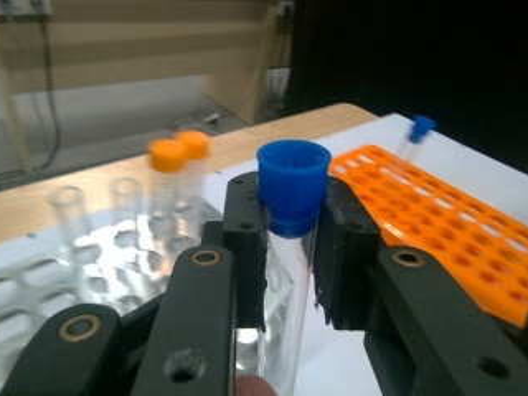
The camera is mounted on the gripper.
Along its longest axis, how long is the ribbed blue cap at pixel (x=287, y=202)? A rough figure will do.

About 1 in.

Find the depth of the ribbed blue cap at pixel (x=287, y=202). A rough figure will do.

About 4 in.

